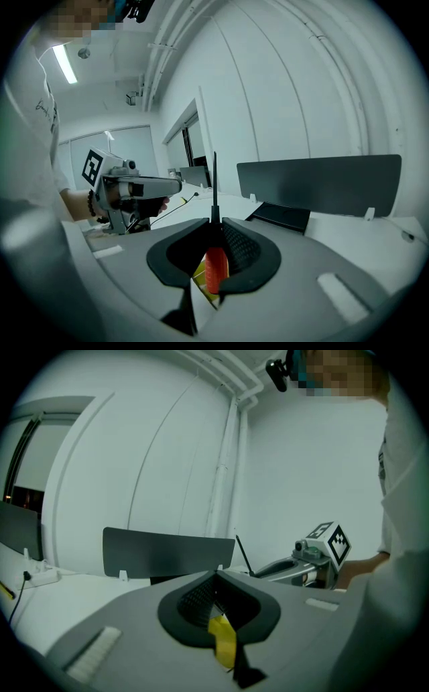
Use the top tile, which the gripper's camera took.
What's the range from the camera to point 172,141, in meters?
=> 2.228
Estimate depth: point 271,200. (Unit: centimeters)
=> 49.6
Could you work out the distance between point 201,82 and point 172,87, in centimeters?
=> 106.2
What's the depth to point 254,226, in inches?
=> 3.1
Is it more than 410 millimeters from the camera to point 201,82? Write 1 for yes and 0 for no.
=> 1
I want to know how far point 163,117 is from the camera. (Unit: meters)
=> 2.131
